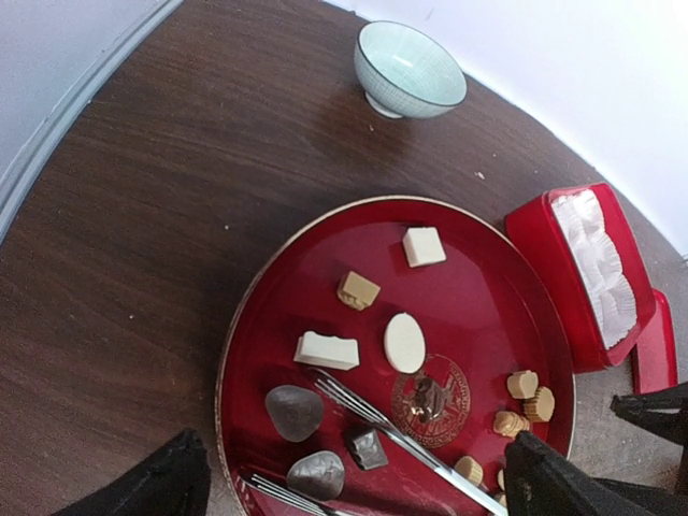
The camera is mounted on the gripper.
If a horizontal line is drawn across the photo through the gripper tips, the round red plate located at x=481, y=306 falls above it.
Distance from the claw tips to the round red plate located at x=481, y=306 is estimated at 8.9 inches.
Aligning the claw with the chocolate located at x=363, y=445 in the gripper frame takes 0.2 inches to the right and 3.4 inches down.
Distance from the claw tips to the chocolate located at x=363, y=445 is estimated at 4.4 inches.
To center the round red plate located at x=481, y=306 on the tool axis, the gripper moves 4.1 inches to the right and 2.5 inches down.
